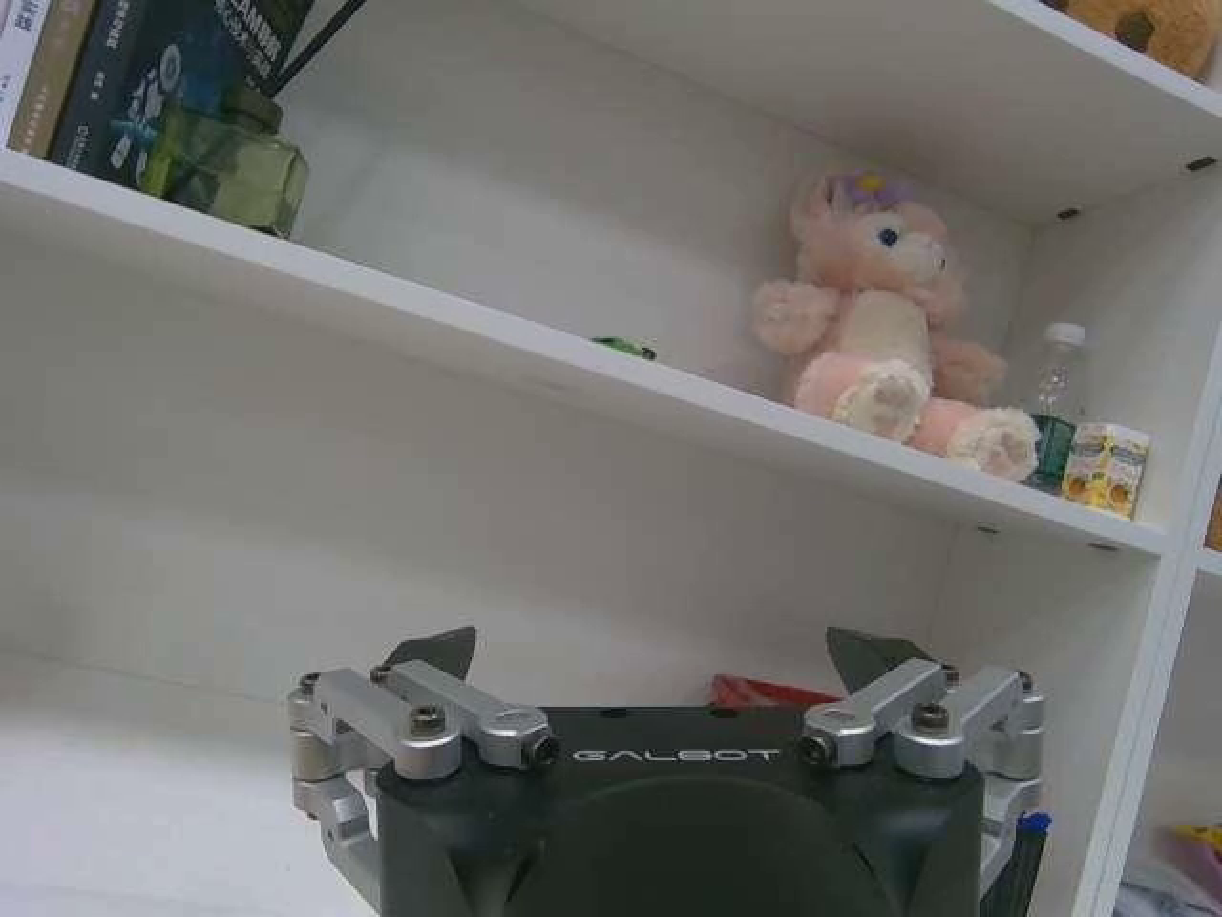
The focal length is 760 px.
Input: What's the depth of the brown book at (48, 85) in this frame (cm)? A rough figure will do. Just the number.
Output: 45
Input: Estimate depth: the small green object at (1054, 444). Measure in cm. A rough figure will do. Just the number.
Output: 67
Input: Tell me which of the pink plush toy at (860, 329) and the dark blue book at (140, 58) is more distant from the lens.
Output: pink plush toy
